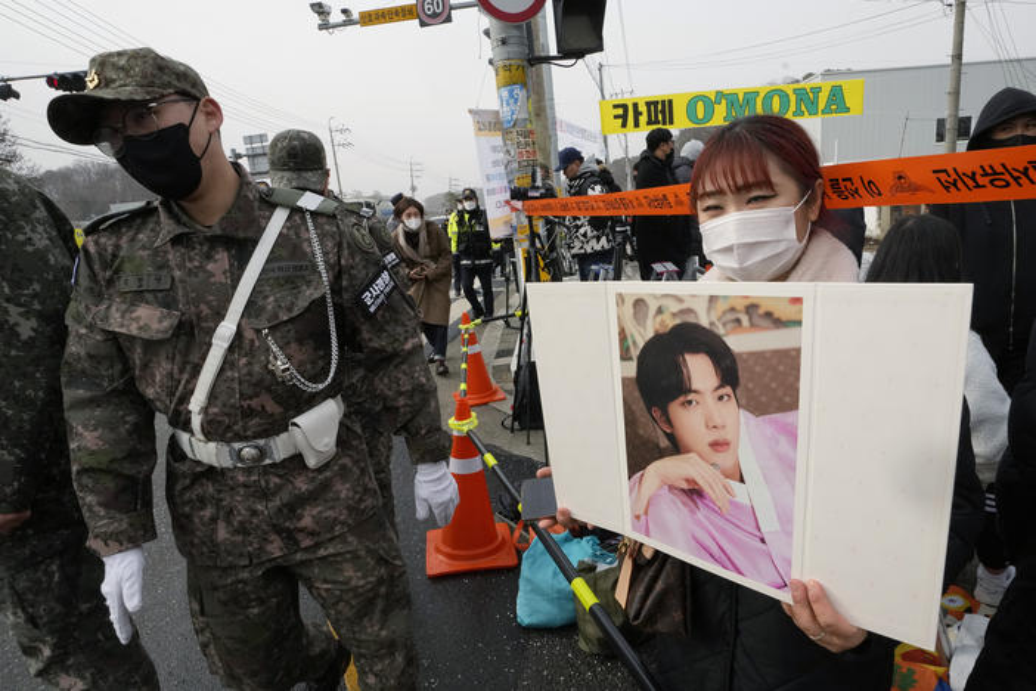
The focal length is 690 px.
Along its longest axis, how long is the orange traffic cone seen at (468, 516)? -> 1.9 feet
